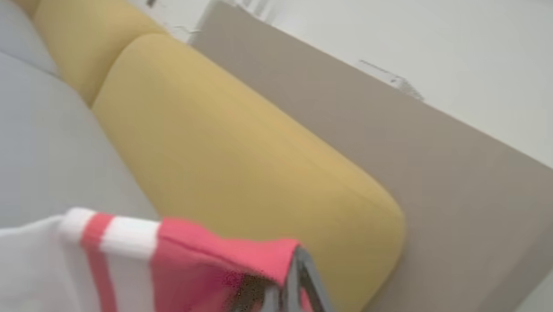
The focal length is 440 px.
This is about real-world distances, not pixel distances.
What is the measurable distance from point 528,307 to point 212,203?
0.715m

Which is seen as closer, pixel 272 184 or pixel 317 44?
pixel 272 184

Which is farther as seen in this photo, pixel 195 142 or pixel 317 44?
pixel 317 44

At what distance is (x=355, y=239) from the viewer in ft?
2.622

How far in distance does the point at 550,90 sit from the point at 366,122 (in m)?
0.462

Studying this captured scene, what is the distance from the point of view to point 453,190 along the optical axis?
94.3cm

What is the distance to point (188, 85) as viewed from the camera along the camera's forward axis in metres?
1.231

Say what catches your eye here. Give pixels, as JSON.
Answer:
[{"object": "red garment", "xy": [127, 303]}]

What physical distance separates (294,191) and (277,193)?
0.038 metres

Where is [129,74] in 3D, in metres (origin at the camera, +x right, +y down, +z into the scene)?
(-0.473, -0.259, 1.470)

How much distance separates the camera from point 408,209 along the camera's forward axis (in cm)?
99.4

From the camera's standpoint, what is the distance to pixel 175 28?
2.027 metres

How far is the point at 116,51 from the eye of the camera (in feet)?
5.383

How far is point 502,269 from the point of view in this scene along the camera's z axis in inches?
32.38

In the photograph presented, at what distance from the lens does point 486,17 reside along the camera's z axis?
1.334 m

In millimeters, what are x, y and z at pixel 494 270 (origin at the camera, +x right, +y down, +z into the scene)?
(425, 221, 830)

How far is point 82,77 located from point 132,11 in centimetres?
32.9

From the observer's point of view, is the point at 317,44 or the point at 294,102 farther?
the point at 317,44
